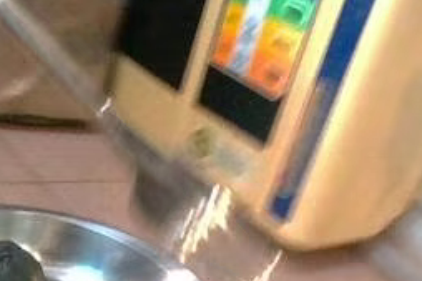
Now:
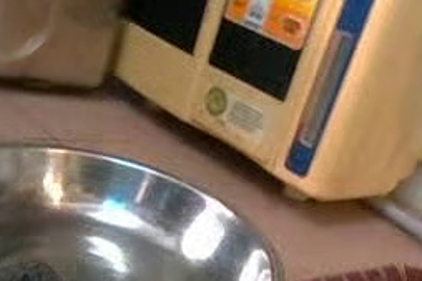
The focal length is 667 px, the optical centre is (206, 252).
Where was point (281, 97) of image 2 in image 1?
[261, 145]
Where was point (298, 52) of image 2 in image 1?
[276, 102]
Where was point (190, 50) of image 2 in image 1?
[177, 91]
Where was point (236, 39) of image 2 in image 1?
[221, 83]
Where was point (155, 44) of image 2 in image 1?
[145, 82]
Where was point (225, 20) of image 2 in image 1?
[209, 65]
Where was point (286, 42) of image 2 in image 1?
[266, 92]
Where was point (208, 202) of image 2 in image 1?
[173, 266]
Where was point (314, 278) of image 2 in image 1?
out of view
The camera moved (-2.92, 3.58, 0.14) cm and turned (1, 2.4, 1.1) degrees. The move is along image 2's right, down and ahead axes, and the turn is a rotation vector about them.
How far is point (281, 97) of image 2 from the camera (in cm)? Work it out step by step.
Match in image 1: (261, 145)
Lens distortion: small
With the camera's turn undone = (261, 145) rotated by (-1, -2.4, -1.1) degrees = (231, 156)
Parallax in y = 156 - 97 = 59 px
Pixels from centre = 156 - 252 = -96 px
Depth = (focal length * move down - pixels from centre * move ahead) / parallax = (667 * 3.58 - (-96) * 0.14) / 59 = (2387.86 - (-13.44)) / 59 = 2401.3 / 59 = 40.7 cm
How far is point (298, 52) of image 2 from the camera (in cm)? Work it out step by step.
Match in image 1: (276, 102)
Lens distortion: small
With the camera's turn undone = (276, 102) rotated by (-1, -2.4, -1.1) degrees = (245, 114)
Parallax in y = 114 - 52 = 62 px
Pixels from centre = 114 - 252 = -138 px
Depth = (focal length * move down - pixels from centre * move ahead) / parallax = (667 * 3.58 - (-138) * 0.14) / 62 = (2387.86 - (-19.32)) / 62 = 2407.18 / 62 = 38.8 cm
